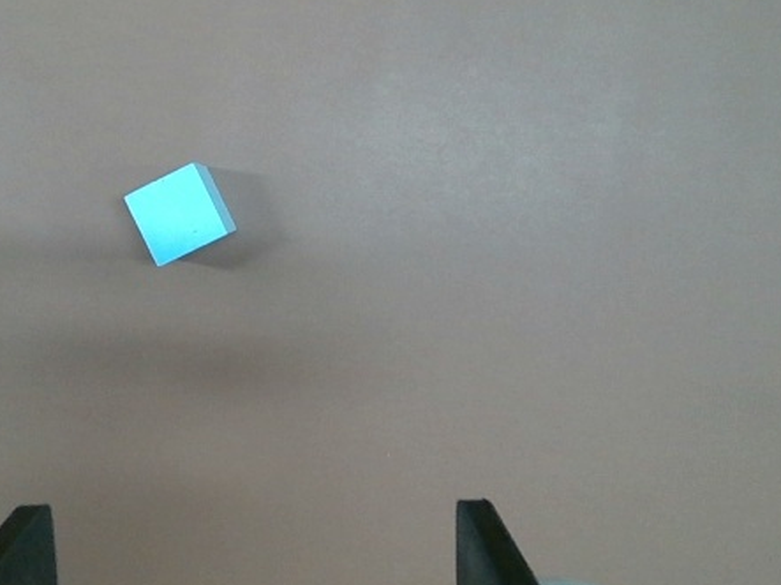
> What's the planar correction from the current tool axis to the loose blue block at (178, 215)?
left by 7.7 cm, up by 5.4 cm
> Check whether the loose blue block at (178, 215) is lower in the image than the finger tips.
no
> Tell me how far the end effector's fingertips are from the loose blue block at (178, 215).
36.4 cm
